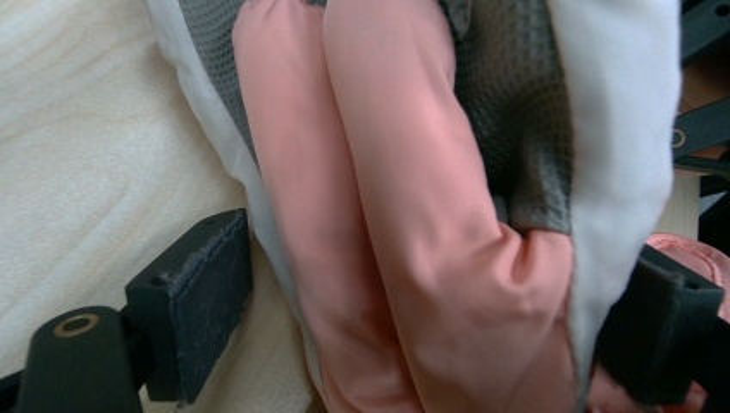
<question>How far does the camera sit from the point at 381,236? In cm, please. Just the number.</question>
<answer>6.4</answer>
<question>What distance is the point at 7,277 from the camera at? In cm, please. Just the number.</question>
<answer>8.6</answer>
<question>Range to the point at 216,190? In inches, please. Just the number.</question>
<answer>4.3</answer>
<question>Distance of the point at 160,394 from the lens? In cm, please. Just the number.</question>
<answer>6.5</answer>
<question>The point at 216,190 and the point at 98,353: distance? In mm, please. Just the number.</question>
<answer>63</answer>
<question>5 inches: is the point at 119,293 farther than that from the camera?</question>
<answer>No</answer>
